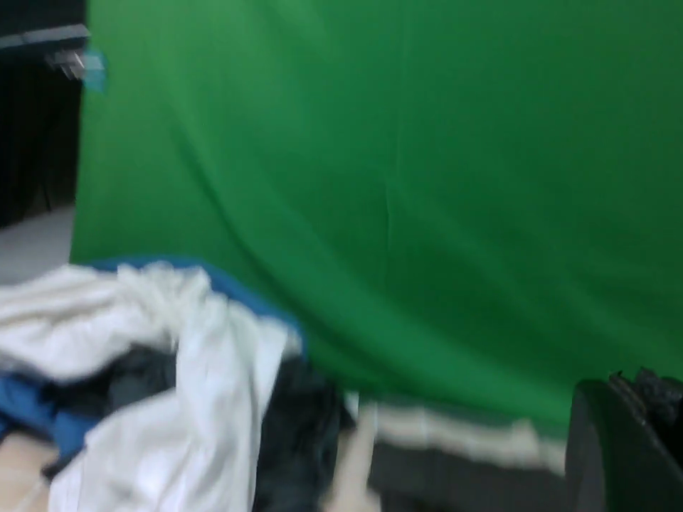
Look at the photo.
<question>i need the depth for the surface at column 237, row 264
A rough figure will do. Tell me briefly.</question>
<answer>I'd estimate 671 mm.</answer>
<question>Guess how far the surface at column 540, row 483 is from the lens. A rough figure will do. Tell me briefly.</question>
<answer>547 mm, roughly.</answer>
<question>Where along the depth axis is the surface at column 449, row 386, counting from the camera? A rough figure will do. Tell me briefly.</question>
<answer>Approximately 667 mm.</answer>
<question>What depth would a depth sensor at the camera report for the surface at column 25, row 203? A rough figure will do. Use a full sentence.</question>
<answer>The camera is 1577 mm from the surface at column 25, row 203.</answer>
